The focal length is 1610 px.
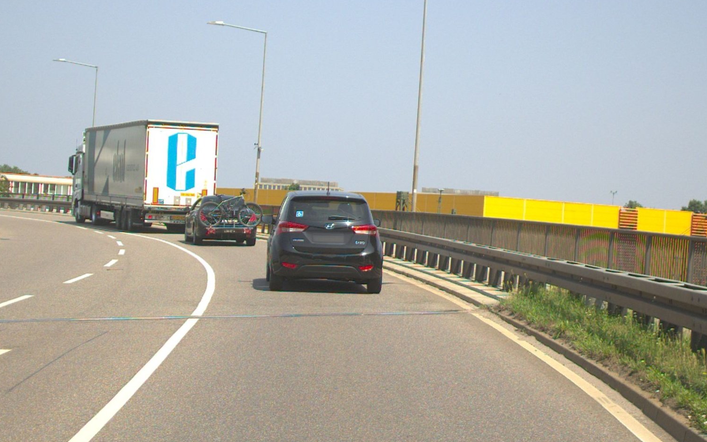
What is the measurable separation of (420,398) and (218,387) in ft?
5.45

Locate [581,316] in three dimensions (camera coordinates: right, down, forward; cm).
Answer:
(251, 104, 1778)

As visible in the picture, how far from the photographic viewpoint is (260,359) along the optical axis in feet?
49.9

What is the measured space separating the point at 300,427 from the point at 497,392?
2.83 m

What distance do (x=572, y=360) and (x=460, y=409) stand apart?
3.84 m

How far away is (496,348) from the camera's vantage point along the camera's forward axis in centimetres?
1690

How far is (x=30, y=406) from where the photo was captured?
1158 cm

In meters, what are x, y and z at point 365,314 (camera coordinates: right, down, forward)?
(0.16, 1.22, 21.11)

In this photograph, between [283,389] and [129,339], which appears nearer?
[283,389]

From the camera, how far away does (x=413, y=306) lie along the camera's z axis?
22785 millimetres

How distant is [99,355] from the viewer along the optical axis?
1526 centimetres

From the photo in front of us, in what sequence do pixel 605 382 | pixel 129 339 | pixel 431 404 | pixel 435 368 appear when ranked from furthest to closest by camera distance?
pixel 129 339, pixel 435 368, pixel 605 382, pixel 431 404

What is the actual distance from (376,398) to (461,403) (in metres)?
0.66

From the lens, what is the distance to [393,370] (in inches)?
565

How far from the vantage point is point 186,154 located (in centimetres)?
5592

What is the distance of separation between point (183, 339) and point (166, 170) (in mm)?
38986

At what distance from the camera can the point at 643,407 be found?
467 inches

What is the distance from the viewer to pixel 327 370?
14281 mm

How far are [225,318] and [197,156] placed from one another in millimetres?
36539

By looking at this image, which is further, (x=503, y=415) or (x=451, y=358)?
(x=451, y=358)

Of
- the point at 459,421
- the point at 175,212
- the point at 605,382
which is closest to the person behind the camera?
the point at 459,421

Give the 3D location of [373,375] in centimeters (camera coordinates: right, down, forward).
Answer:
(17, 132, 1381)

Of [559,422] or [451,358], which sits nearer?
[559,422]
